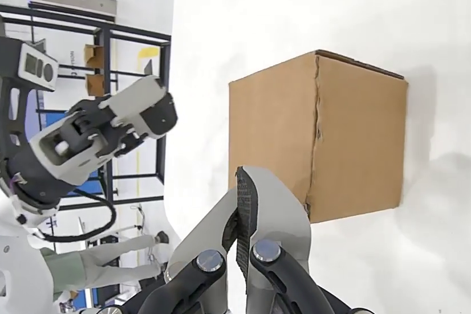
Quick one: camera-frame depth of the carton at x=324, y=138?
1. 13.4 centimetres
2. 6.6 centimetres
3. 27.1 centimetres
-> 1.
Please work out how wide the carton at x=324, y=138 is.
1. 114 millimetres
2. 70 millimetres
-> 1.
